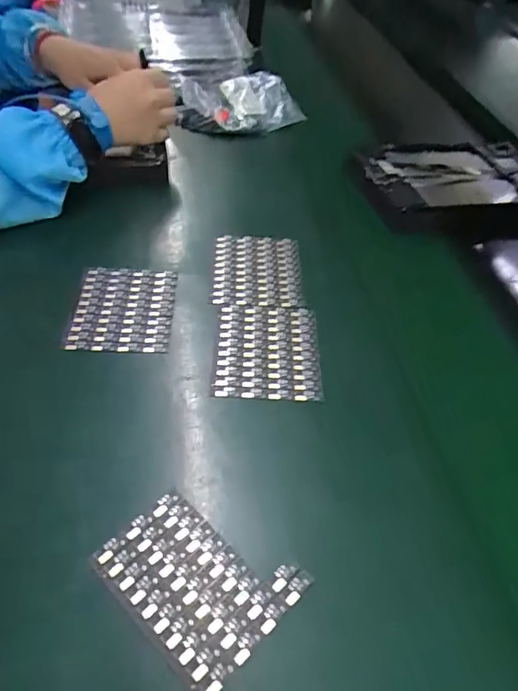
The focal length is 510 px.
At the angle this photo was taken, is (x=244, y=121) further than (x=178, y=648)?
Yes

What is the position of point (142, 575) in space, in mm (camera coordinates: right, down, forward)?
(-66, 131, 293)

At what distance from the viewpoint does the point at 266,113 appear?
74.7cm

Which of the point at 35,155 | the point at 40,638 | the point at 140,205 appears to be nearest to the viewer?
the point at 40,638

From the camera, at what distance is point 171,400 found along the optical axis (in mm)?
381

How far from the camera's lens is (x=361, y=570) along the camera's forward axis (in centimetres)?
41.2

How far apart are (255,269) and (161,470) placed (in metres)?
0.234

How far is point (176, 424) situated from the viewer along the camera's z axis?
36.5cm

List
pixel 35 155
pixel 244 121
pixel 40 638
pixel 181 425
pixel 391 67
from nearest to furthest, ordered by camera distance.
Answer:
pixel 40 638 < pixel 181 425 < pixel 35 155 < pixel 244 121 < pixel 391 67

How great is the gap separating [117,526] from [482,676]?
0.317 metres

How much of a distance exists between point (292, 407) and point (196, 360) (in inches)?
3.39

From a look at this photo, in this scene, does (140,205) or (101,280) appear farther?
(140,205)

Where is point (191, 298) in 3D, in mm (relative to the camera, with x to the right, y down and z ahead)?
(-62, -43, 469)

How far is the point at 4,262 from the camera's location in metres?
0.511

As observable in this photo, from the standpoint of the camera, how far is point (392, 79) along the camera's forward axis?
0.998m

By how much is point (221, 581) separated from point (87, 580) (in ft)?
0.247

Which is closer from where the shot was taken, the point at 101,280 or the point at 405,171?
the point at 101,280

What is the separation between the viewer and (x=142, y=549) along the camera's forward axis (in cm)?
30.3

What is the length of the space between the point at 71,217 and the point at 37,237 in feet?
0.135

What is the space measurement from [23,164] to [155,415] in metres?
0.283

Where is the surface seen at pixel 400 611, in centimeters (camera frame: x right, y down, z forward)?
(11.5, 21.5, 41.5)

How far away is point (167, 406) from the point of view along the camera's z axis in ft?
1.239

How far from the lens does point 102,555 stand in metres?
0.298
